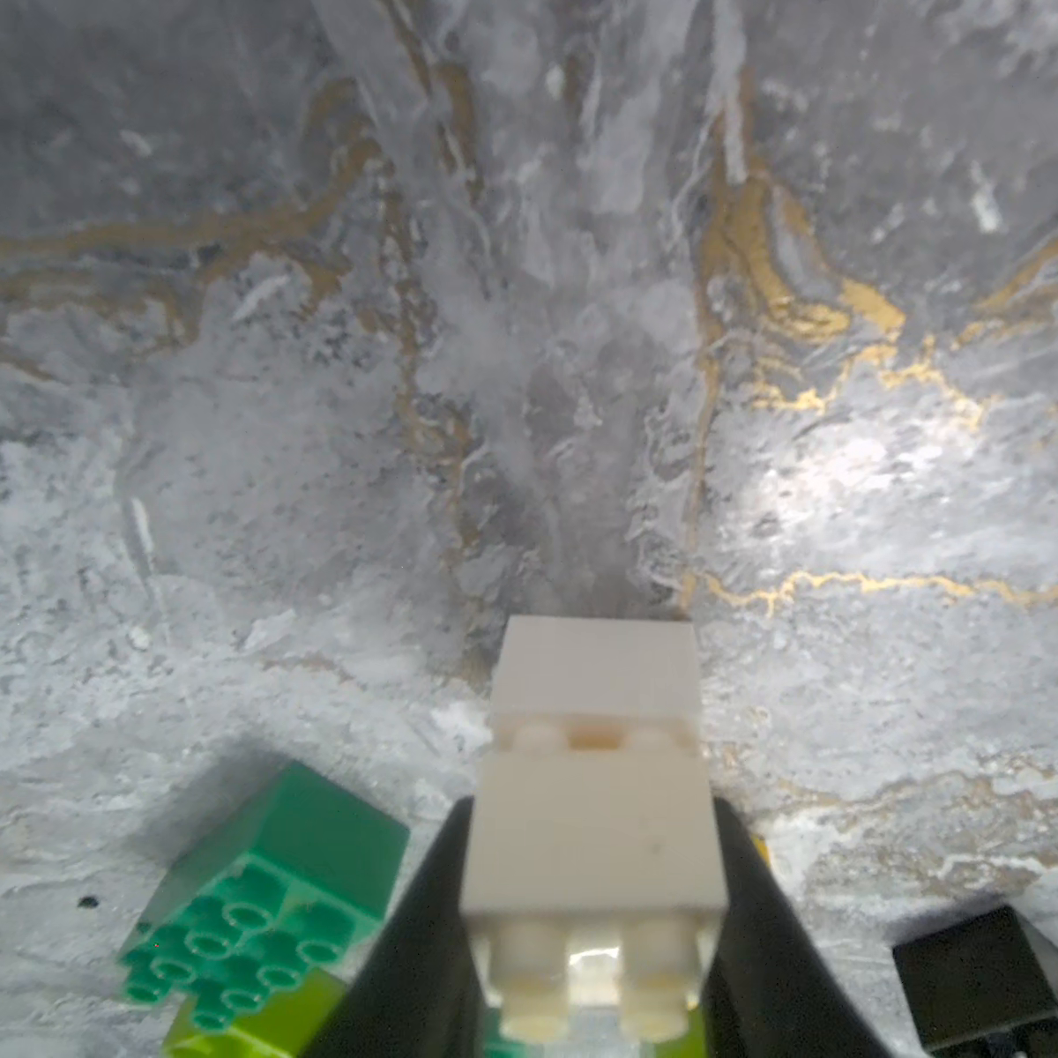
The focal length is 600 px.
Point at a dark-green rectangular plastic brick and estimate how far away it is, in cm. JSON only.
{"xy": [260, 909], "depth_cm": 11.1}
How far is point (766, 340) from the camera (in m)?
0.076
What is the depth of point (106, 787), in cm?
13.3
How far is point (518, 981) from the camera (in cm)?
6.9
